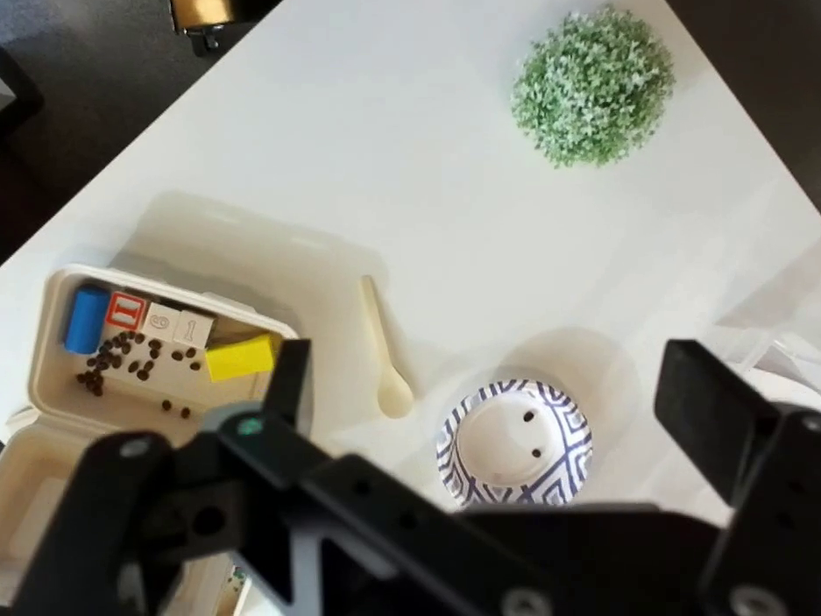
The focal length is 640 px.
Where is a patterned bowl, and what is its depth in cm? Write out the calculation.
Location: (515, 433)
Edges: (436, 441), (591, 442)
Size in pixels = sqrt((591 - 436)^2 + (442 - 441)^2) = 155 px
Physical size ≈ 15.1 cm
Depth = focal length * physical size / size in pixels = 640 * 15.1 / 155 = 62.3 cm
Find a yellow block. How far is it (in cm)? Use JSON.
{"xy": [235, 360], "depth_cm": 60.8}
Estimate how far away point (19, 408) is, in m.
0.651
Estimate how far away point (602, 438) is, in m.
0.660
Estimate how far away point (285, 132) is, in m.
0.600
